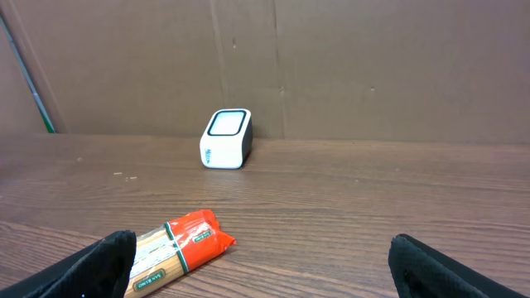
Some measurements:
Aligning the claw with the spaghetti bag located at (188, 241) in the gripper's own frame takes 9 centimetres left and 16 centimetres down.
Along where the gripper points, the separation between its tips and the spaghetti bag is 17 centimetres.
